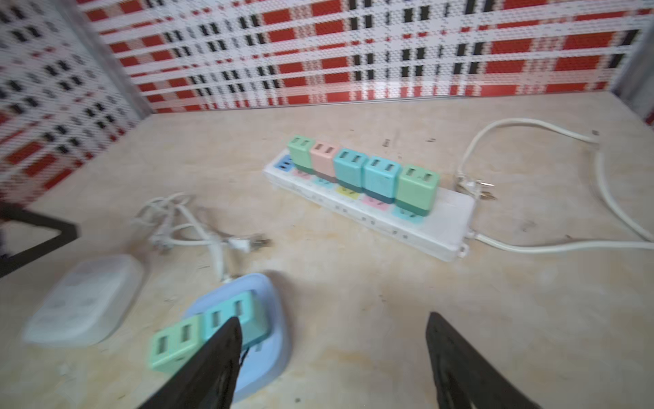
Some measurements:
> Measured only along the gripper's pointing direction, how far away from the fingertips is the power strip at column 434, row 233 in inches? Leave out the unit.
5.9
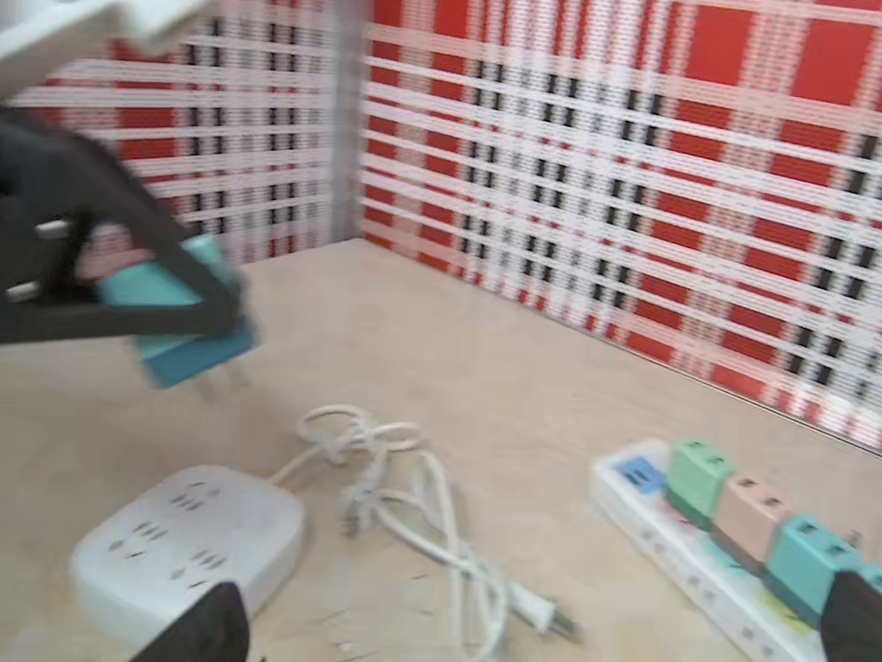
> Measured only along the gripper's pointing direction, how far away from the fingertips is the teal plug at column 173, row 356 in inches? Leave out the unit.
4.9
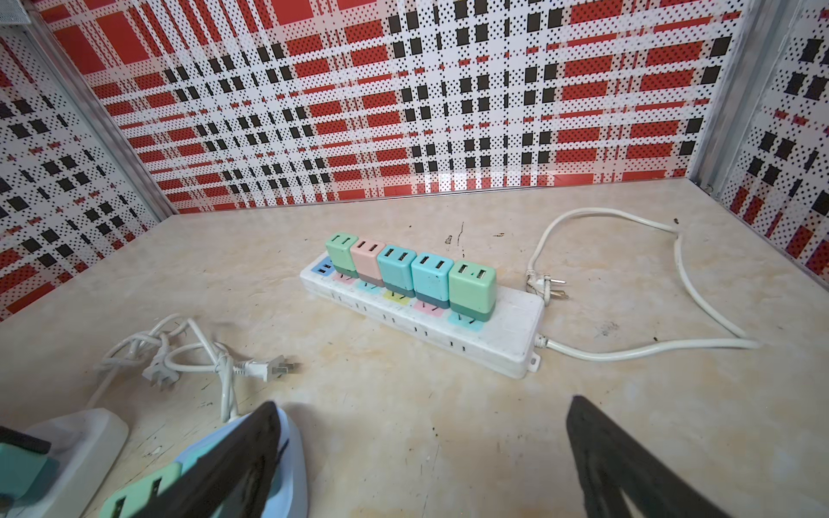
> Measured only along the gripper's pointing direction, how far away from the fingertips is the power strip at column 496, row 342 in inches? Leave out the unit.
5.4
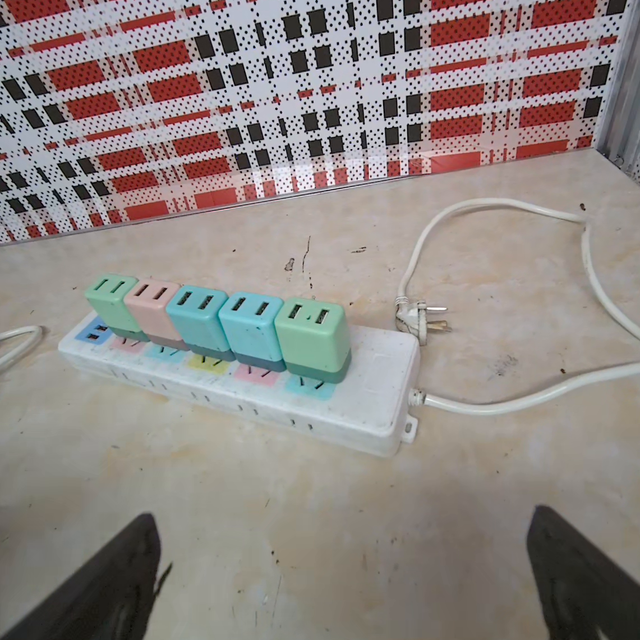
> Measured only along the gripper's pointing direction, how far away from the fingertips is the long white power strip at column 356, row 414 in inches? Leave out the unit.
4.8
